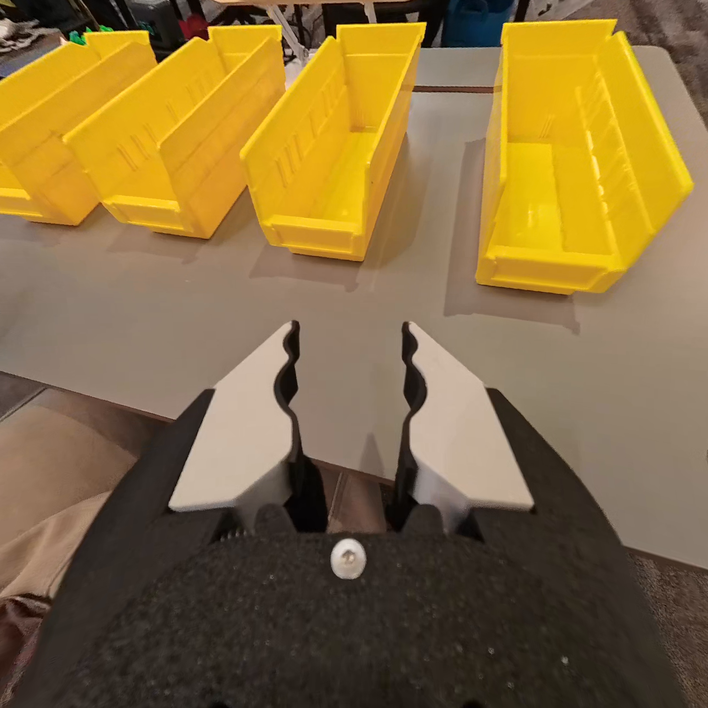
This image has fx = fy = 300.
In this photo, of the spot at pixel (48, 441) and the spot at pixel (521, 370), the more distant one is the spot at pixel (48, 441).
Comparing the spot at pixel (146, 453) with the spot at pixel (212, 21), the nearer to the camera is the spot at pixel (146, 453).
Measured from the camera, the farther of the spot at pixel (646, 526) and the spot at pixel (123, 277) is the spot at pixel (123, 277).
